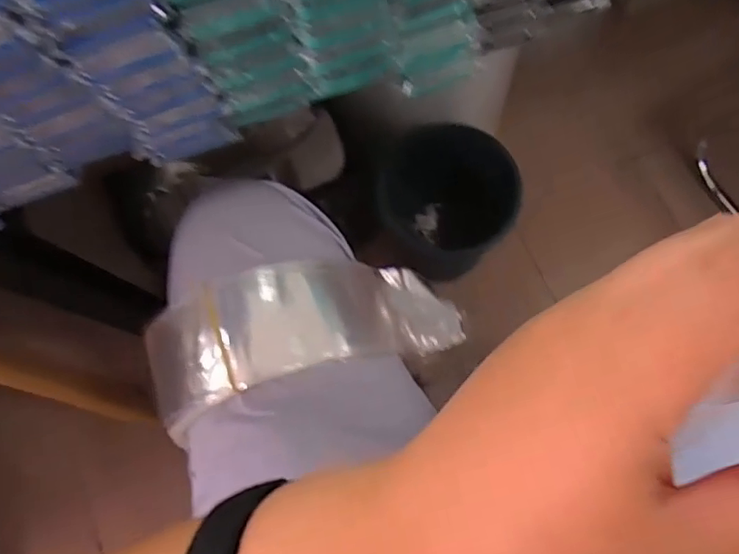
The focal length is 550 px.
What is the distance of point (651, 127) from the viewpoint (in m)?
0.989

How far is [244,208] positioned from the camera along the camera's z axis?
497 mm

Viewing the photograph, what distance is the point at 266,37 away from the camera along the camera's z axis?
0.340 meters

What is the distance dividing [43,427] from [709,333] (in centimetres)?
118.8

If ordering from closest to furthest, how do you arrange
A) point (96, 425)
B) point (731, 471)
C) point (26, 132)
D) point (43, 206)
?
point (731, 471), point (26, 132), point (43, 206), point (96, 425)

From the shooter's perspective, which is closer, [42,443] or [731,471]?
[731,471]

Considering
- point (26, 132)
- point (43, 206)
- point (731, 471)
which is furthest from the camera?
point (43, 206)

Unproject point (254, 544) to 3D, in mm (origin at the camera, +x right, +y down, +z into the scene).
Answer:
(-34, 82, 174)

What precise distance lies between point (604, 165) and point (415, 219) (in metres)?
0.374

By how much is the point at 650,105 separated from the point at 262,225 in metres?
0.841

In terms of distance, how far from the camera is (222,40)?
0.335 metres

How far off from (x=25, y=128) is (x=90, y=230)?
0.461m

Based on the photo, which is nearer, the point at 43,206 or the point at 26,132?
the point at 26,132

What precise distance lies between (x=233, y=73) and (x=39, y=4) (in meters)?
0.108

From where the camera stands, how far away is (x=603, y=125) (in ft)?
3.338

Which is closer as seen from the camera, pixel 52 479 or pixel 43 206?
pixel 43 206

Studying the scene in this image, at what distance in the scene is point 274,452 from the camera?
15.21 inches

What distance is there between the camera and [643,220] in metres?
0.996

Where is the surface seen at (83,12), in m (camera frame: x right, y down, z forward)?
(-0.136, -0.128, 0.286)

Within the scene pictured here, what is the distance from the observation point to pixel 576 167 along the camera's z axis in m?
1.022

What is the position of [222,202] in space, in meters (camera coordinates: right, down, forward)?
(-0.123, -0.064, 0.493)

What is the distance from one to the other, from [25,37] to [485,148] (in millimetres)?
736

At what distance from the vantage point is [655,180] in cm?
99.1
